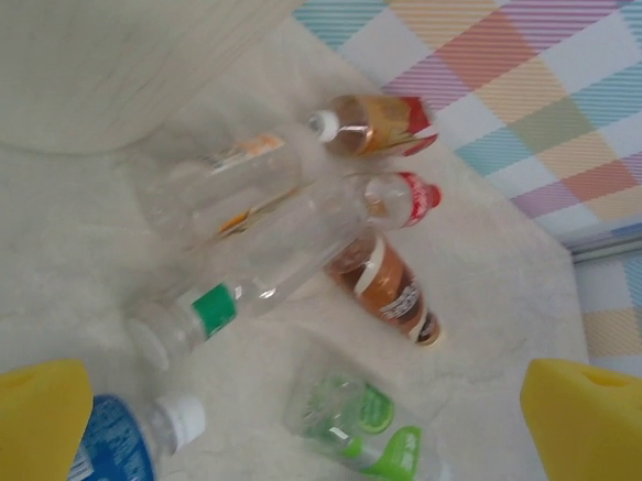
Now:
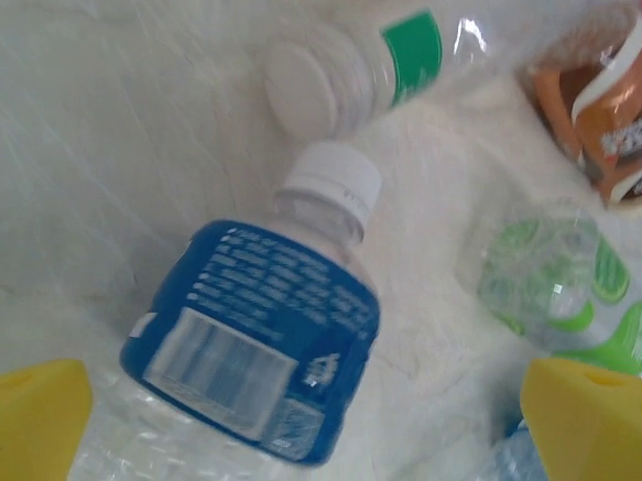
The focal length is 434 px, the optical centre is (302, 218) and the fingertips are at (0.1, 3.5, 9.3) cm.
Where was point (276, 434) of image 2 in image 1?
out of view
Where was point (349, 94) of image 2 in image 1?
[174, 343]
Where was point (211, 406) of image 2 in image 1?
out of view
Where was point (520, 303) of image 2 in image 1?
[319, 440]
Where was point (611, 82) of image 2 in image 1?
[374, 275]
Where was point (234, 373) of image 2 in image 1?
out of view
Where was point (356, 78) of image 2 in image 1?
[176, 335]
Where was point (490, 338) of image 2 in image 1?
[317, 466]
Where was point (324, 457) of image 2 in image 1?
out of view
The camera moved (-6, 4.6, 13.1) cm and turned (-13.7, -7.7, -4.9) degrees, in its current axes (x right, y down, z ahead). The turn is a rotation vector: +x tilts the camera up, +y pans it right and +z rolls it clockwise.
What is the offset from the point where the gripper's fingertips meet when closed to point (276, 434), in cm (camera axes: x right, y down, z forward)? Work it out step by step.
Match in image 1: out of view, so can't triangulate
Estimated depth: about 9.4 cm
Right of the camera = (x - centre x) * depth / focal length = (276 - 302) * 9.4 / 434 = -0.6 cm
Down from the camera = (y - centre y) * depth / focal length = (434 - 218) * 9.4 / 434 = 4.7 cm
Offset = (right, down, depth) - fingertips = (-0.6, 4.7, 9.4) - (0.1, 3.5, 9.3) = (-0.7, 1.2, 0.1) cm
Would closing now pinch that exact spot? maybe
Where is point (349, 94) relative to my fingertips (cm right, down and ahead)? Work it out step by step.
Match in image 1: (174, 343)
Lens distortion: small
Without the rotation = (174, 343) rotated by (13.7, 7.7, 4.9) degrees = (234, 226)
Shift in y = 226 - 94 = 132 px
Pixels from centre = 226 - 218 = 8 px
Depth = (focal length * move down - pixels from centre * move ahead) / shift = (434 * 4.6 - 8 * 13.1) / 132 = (1996.4 - 104.8) / 132 = 1891.6 / 132 = 14.3 cm
Right of the camera = (x - centre x) * depth / focal length = (349 - 302) * 14.3 / 434 = 1.5 cm
Down from the camera = (y - centre y) * depth / focal length = (94 - 218) * 14.3 / 434 = -4.1 cm
Offset = (right, down, depth) - fingertips = (1.5, -4.1, 14.3) - (0.1, 3.5, 9.3) = (1.4, -7.6, 5.0) cm
Would closing now pinch that exact spot? no
